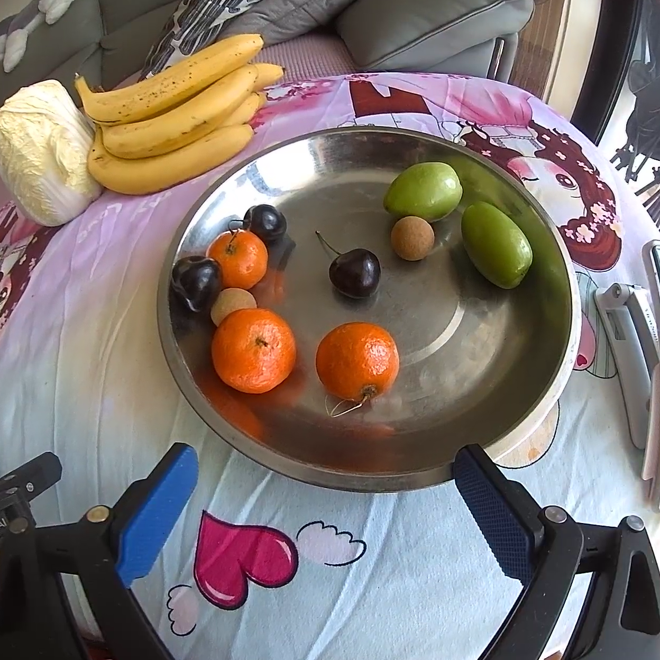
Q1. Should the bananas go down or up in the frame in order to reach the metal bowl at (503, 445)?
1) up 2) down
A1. 2) down

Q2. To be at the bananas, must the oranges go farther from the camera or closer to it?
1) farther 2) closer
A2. 1) farther

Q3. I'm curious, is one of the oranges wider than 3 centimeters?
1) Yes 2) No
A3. 1) Yes

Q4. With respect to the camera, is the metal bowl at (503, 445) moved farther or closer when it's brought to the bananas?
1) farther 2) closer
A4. 1) farther

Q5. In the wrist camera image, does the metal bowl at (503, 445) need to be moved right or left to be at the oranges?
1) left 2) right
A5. 1) left

